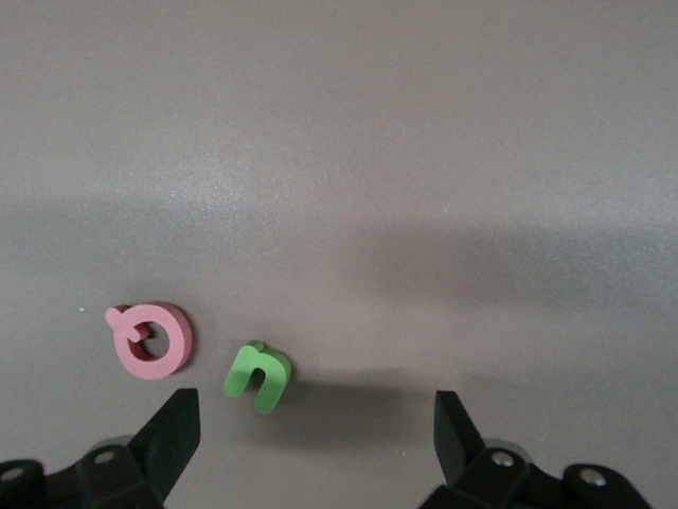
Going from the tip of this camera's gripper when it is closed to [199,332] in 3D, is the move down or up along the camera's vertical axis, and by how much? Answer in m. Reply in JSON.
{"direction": "up", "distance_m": 0.030}

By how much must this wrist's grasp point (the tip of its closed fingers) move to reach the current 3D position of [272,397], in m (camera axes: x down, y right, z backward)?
(-0.005, -0.018, -0.005)

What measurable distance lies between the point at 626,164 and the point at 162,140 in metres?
0.19

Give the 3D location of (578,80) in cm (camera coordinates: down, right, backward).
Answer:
(-6.8, 9.0, -15.5)

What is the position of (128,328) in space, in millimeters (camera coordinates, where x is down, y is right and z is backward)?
(30, -92, -175)

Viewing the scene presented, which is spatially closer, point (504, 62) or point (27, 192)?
point (504, 62)

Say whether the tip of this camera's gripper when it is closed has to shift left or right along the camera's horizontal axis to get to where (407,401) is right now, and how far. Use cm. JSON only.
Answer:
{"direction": "right", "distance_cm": 3.7}

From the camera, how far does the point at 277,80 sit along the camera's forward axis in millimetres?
167

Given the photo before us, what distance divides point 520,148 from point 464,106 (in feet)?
0.09

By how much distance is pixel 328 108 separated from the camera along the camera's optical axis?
0.17 metres

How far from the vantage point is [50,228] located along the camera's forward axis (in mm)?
183

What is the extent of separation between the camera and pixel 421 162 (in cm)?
16.4

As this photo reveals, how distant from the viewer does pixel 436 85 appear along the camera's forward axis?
0.16 metres

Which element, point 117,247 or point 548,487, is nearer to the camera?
point 548,487

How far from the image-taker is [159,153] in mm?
175

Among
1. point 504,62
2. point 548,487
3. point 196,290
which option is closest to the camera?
point 548,487

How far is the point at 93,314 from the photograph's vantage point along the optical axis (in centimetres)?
18.4

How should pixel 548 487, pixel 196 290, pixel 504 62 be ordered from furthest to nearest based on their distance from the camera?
pixel 196 290
pixel 504 62
pixel 548 487

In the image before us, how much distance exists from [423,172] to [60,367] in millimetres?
185

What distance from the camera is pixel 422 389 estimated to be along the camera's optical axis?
170 millimetres

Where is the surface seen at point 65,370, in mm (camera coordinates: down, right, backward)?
(52, -128, -188)

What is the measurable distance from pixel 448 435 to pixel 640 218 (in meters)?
0.11

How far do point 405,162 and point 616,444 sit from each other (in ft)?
0.46

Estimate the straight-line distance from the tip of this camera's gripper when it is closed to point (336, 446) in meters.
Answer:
0.02

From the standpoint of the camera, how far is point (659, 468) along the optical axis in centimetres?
16.3

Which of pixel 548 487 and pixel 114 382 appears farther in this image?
pixel 114 382

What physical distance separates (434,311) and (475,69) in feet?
0.32
